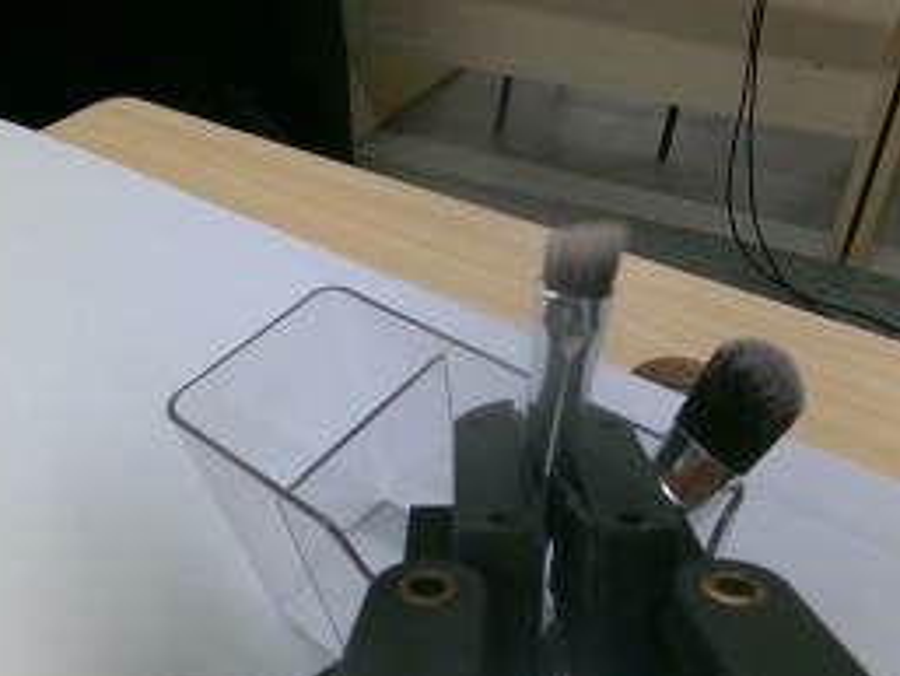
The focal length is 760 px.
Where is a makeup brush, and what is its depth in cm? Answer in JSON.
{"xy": [744, 404], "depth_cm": 14.9}
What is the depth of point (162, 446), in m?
0.318
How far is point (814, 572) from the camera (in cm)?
25.4
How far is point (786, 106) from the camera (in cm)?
127.4
